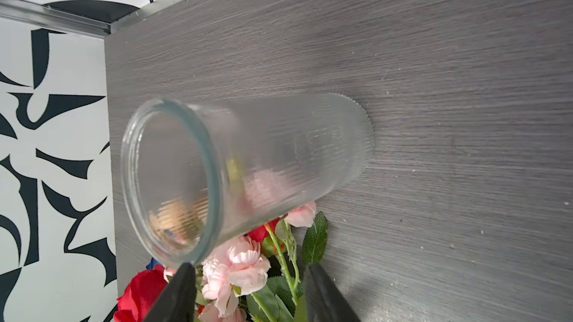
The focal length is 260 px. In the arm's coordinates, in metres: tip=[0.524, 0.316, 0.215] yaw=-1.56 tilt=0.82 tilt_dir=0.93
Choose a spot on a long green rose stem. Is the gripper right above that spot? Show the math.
Long green rose stem: pixel (274, 238)
Going straight down, the gripper lands at: (381, 184)
Offset right in the picture ≈ -0.092 m
Offset up in the picture ≈ -0.056 m
Picture right, in the arm's axes = (cos(yaw), sin(yaw)) = (cos(-1.56), sin(-1.56)) = (0.011, -1.000)
Picture up, in the arm's axes = (-sin(yaw), cos(yaw)) = (1.000, 0.011)
Move = offset right · picture right + offset up · picture up = -0.092 · (0.011, -1.000) + (-0.056) · (1.000, 0.011) = (-0.057, 0.091) m
Target = tip + move = (0.524, 0.316) + (-0.057, 0.091) = (0.467, 0.407) m
Distance to move = √((-0.057)² + 0.091²) = 0.107 m
Lined up (within 0.02 m)? 0.107 ≥ 0.02, so no
